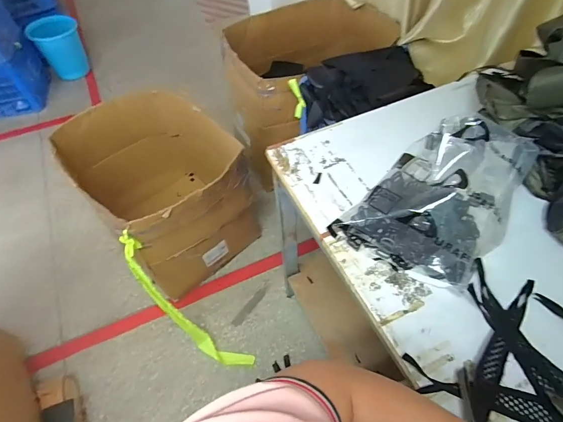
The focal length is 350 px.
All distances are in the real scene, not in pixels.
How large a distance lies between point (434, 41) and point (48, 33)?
2062mm

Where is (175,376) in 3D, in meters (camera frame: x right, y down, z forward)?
(-0.363, 0.571, 1.188)

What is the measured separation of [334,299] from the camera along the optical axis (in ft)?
3.749

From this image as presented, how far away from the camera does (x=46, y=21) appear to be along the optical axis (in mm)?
1990

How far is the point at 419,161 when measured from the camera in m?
0.634

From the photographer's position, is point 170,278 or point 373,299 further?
point 170,278

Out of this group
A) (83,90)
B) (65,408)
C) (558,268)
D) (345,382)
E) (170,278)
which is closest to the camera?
(345,382)

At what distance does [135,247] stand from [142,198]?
0.624 meters

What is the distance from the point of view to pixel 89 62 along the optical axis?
7.176 ft

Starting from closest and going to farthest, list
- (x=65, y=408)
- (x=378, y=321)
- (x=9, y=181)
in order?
(x=378, y=321), (x=65, y=408), (x=9, y=181)

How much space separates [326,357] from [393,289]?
66.5 centimetres

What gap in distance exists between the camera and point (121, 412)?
1125 mm

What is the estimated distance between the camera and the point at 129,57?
2329 mm

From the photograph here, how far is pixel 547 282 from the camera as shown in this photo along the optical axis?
629mm

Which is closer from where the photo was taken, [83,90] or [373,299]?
[373,299]

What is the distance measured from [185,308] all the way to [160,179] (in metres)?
0.607

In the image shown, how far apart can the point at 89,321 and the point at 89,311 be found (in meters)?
0.041

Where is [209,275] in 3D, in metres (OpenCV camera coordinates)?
(-0.281, 0.254, 1.359)

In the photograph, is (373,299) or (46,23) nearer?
(373,299)

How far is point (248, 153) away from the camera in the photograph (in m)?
1.499

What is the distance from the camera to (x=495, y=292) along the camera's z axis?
2.303ft

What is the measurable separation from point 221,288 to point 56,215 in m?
0.805

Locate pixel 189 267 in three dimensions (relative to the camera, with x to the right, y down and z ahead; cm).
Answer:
(-33.3, 20.5, 126.7)
